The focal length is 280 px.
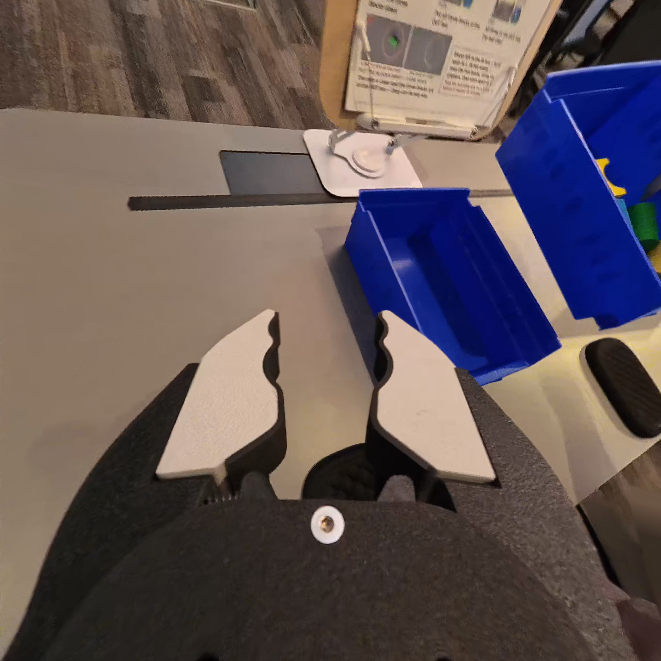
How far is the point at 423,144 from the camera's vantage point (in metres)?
0.648

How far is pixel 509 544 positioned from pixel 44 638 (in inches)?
2.94

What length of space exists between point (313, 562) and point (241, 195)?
48.6 centimetres

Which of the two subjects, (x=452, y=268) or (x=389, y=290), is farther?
(x=452, y=268)

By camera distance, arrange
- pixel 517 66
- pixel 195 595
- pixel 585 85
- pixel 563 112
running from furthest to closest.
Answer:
pixel 517 66 > pixel 585 85 > pixel 563 112 > pixel 195 595

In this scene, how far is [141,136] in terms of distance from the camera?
0.422 m

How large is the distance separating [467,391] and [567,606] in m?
0.047

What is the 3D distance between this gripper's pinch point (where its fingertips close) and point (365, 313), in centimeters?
28.7

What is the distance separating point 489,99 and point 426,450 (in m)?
0.579

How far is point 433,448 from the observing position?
0.220 feet

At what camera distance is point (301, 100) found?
1745 mm

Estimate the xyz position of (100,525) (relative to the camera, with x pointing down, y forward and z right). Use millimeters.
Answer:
(36, 52, -43)

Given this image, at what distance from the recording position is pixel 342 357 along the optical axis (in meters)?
0.386

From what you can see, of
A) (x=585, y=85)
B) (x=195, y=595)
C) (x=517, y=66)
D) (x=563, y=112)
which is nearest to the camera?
(x=195, y=595)

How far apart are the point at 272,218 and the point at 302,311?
0.165 m

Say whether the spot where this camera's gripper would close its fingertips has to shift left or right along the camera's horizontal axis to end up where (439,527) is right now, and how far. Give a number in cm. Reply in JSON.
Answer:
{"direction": "right", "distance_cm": 2.0}

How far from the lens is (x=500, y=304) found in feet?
1.445

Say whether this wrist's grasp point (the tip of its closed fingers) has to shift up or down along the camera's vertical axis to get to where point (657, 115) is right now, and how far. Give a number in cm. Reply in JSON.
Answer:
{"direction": "up", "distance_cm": 28.6}

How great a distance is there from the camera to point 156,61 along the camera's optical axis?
150.5cm

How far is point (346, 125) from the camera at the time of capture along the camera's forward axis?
0.377 m

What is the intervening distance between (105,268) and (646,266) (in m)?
0.592

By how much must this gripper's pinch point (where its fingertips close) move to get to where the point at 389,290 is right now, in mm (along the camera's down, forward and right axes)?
(-44, 214, 77)

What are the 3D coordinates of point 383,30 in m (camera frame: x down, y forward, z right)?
(-0.343, 0.317, 0.060)

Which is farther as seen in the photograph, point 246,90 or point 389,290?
point 246,90

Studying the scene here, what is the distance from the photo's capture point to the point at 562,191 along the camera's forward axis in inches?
13.08

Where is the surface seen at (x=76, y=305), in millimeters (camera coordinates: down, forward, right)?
(-28, 312, -285)

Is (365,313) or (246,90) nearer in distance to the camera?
(365,313)
